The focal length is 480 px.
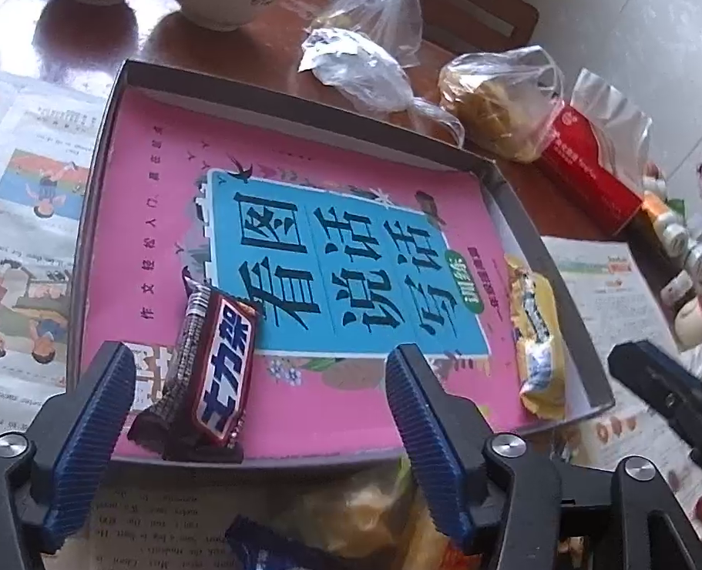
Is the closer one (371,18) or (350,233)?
(350,233)

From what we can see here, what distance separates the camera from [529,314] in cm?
29.0

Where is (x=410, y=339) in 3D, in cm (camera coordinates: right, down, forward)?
(3.2, 2.9, 25.5)

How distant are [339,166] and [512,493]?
27.4cm

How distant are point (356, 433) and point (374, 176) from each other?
0.626 feet

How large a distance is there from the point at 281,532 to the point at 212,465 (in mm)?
51

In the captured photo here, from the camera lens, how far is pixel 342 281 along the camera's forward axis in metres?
0.255

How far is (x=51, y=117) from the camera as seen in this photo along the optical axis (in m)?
0.228

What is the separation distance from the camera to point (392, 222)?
31.0 cm

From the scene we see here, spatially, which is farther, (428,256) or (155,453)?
(428,256)

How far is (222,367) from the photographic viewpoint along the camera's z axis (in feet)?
0.561

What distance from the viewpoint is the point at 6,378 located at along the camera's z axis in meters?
0.144

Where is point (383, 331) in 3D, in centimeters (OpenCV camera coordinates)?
(1.7, 2.4, 24.8)

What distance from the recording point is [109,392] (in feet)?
0.312

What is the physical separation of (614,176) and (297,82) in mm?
418

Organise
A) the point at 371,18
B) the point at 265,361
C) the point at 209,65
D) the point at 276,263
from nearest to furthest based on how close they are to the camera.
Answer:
the point at 265,361 < the point at 276,263 < the point at 209,65 < the point at 371,18

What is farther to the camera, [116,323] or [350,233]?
[350,233]

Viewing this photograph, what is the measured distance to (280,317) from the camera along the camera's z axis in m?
0.221

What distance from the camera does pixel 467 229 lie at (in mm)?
349

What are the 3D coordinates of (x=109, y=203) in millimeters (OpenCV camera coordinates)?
(-113, -37, 202)

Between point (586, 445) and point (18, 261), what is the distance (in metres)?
0.362

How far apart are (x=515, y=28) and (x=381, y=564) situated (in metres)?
1.380

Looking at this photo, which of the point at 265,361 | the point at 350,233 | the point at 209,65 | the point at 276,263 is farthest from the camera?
the point at 209,65
